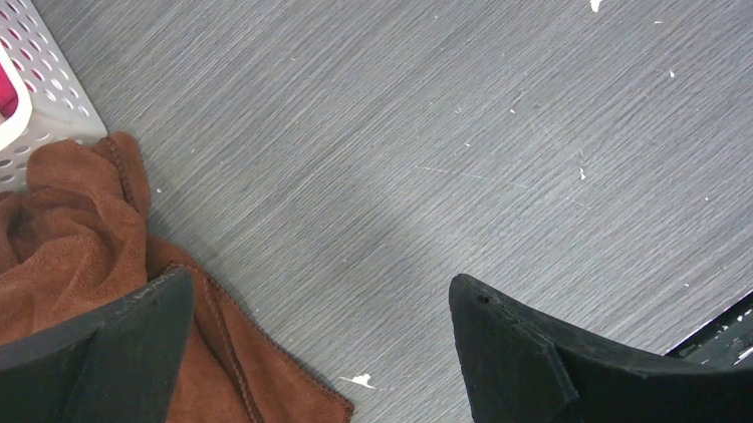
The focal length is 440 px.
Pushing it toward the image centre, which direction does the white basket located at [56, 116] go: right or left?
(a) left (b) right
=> b
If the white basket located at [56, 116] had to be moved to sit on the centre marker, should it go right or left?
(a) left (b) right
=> b
